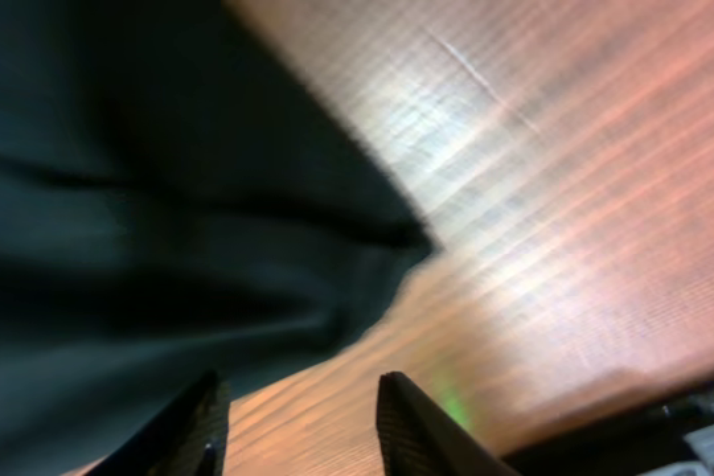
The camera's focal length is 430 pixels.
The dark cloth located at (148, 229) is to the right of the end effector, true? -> Nope.
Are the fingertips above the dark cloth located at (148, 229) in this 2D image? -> Nope.
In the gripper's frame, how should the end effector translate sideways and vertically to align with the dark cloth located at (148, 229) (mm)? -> 39 mm left, 28 mm up.
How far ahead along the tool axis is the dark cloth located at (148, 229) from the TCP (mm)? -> ~27 mm.
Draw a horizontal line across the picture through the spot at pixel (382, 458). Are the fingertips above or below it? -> Above.
